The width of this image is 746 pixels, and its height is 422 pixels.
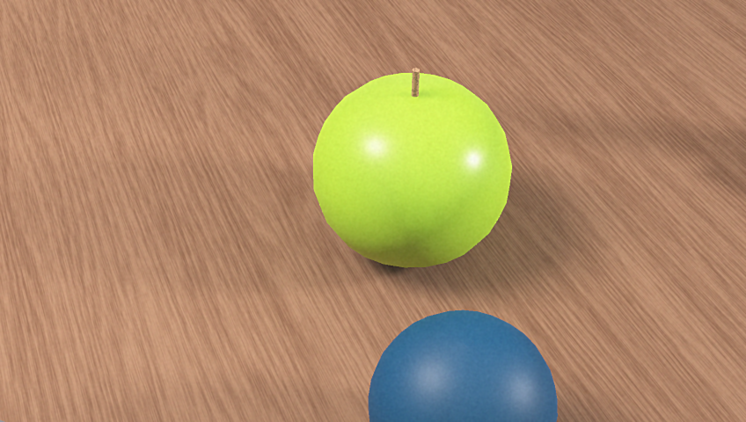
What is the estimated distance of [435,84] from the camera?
1.120 ft

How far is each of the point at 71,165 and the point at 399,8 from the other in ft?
0.627

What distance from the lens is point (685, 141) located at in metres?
0.425

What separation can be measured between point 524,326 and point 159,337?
127 millimetres

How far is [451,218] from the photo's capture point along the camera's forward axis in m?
0.328

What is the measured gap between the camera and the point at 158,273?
0.363 meters

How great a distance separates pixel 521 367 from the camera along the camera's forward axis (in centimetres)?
26.7

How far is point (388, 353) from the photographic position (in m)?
0.279

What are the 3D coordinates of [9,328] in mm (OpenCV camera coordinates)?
(-127, 41, 342)

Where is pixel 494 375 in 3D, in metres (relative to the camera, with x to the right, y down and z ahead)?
(0.032, 0.044, 0.262)

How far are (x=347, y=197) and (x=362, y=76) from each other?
14.2 centimetres

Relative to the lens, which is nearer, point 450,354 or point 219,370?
point 450,354

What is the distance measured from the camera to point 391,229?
329 millimetres

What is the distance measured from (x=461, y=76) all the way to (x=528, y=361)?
0.219 meters

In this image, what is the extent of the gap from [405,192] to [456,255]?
37 mm

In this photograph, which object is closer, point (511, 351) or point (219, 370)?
point (511, 351)

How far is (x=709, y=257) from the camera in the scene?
0.372 m

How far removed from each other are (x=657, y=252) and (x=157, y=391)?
19.1 centimetres

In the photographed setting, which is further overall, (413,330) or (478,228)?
(478,228)

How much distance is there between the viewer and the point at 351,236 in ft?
1.117

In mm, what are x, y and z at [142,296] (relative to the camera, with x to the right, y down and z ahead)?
(-83, 31, 354)
